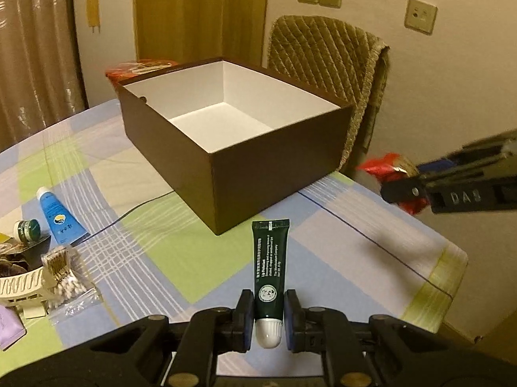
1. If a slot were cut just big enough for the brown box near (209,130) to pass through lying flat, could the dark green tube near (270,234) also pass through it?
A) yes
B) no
A)
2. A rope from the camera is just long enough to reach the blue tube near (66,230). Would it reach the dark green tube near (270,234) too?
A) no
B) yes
B)
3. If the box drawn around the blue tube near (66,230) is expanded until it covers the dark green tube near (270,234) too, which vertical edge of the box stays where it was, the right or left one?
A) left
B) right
A)
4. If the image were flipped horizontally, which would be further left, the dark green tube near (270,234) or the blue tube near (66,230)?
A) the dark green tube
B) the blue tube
A)
